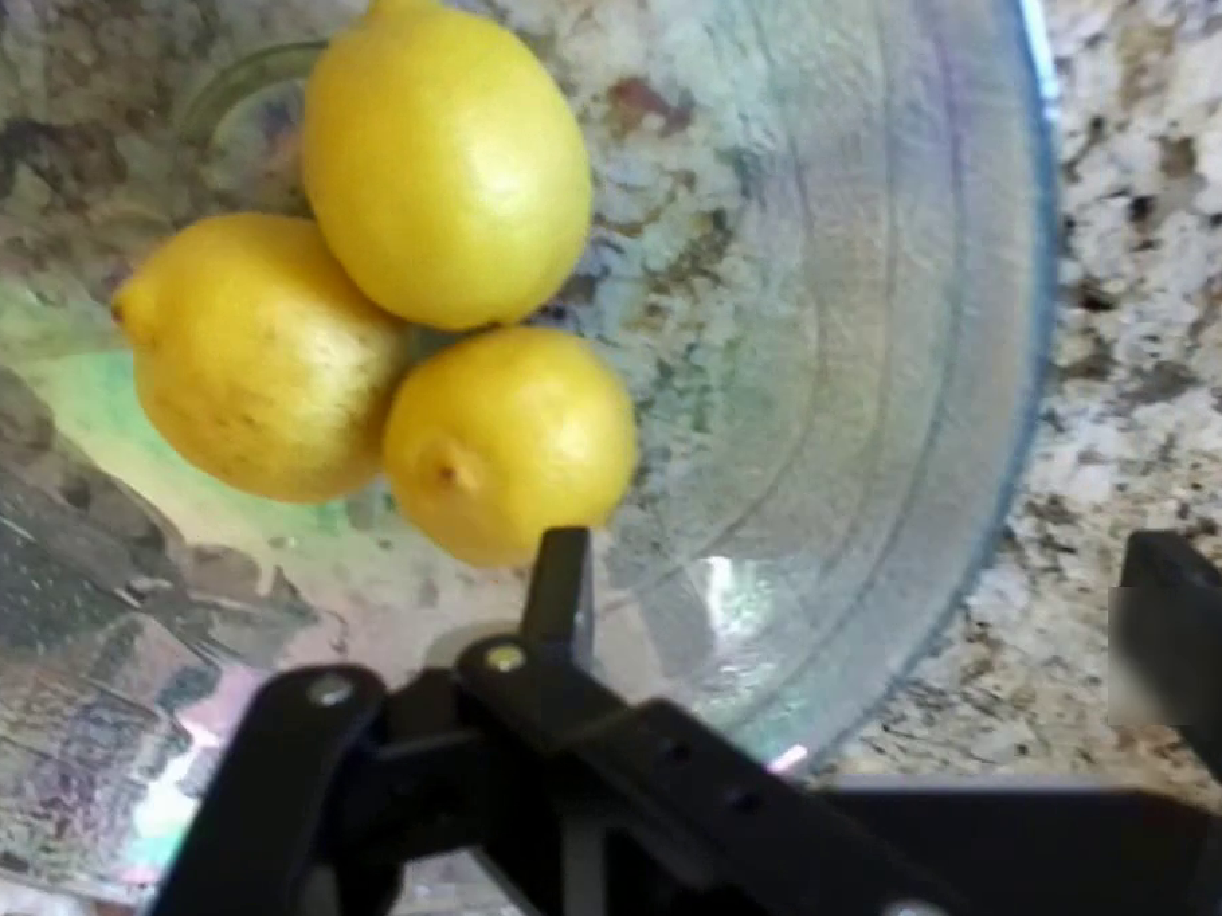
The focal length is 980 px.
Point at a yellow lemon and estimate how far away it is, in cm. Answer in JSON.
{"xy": [267, 351], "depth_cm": 20.0}
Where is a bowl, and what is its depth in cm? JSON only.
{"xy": [70, 595], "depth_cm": 28.4}
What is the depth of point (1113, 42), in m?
0.23
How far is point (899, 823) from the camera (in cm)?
9.2
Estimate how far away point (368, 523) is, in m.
0.30
